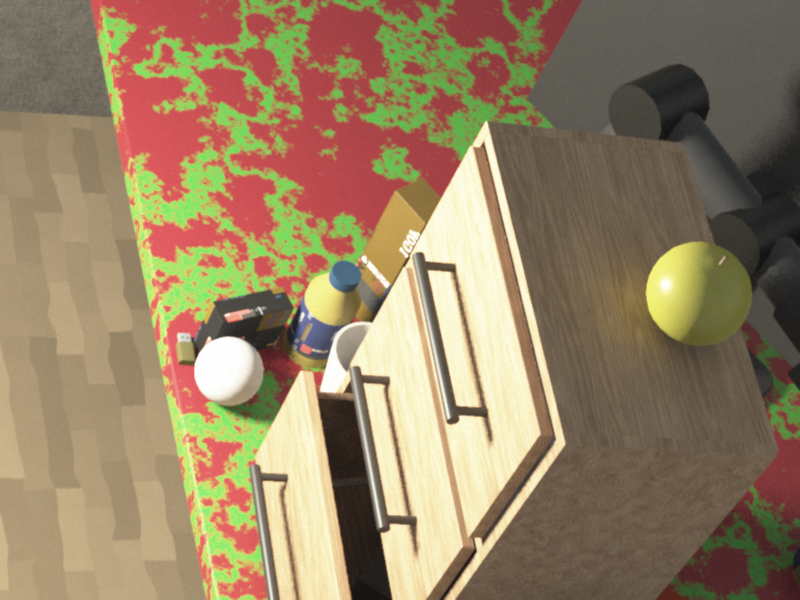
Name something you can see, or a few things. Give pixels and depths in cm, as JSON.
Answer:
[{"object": "ball", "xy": [229, 371], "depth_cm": 210.7}, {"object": "box", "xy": [393, 244], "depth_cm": 219.3}]

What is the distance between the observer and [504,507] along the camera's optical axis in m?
1.703

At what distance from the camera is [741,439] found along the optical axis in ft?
5.475

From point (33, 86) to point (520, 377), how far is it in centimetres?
203.5

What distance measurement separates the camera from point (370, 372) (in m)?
1.960

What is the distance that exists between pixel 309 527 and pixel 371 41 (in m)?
0.779

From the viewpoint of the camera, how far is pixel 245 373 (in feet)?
6.929

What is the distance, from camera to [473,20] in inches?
103.51

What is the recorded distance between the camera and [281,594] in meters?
2.010

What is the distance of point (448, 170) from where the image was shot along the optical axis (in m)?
2.460

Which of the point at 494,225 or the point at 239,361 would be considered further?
the point at 239,361

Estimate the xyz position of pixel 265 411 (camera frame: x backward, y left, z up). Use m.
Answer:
(-2.168, 0.133, -0.110)

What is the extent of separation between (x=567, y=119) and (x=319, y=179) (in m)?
0.276

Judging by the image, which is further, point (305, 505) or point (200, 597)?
point (200, 597)

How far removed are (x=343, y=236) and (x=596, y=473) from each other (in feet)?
2.477

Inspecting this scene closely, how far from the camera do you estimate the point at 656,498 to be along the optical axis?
66.66 inches

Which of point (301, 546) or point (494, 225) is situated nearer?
point (494, 225)

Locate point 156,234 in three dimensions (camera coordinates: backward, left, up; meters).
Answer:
(-2.259, 0.251, 0.067)
